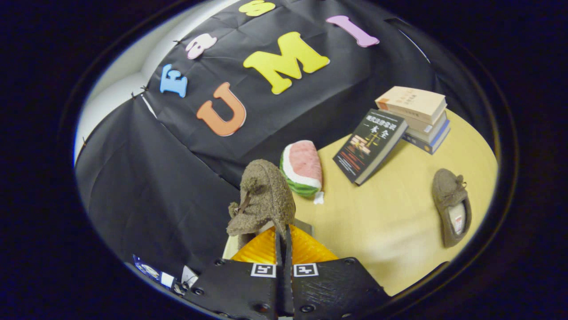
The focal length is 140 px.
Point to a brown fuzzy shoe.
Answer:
[265, 195]

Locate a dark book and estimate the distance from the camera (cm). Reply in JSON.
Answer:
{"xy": [370, 144], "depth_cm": 41.0}

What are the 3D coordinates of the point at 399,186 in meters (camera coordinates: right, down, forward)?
(0.317, 0.078, 0.311)

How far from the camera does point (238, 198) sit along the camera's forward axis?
1.067 metres

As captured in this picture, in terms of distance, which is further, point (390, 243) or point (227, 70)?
point (227, 70)

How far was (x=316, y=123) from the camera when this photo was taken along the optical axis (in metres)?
0.744

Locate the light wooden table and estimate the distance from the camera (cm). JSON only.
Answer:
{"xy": [390, 213], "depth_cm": 27.3}

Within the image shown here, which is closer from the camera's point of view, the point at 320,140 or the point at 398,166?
the point at 398,166

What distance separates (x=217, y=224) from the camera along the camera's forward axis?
0.879 metres

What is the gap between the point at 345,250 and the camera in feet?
0.908

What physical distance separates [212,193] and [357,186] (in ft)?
3.153

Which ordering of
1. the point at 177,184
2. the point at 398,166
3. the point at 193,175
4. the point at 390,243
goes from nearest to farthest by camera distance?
1. the point at 390,243
2. the point at 398,166
3. the point at 177,184
4. the point at 193,175

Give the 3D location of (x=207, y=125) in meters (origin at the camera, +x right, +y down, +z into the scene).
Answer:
(-0.541, -0.284, 0.817)

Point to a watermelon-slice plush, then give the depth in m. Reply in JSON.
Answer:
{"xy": [302, 169], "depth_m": 0.481}

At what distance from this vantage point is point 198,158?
0.941m

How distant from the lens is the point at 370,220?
30.0 centimetres

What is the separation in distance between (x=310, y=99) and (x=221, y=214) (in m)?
1.063

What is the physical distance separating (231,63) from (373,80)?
0.782 m

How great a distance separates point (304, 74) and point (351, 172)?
57.7cm

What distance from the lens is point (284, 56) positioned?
52.3 cm

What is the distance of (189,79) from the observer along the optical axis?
1.984 ft
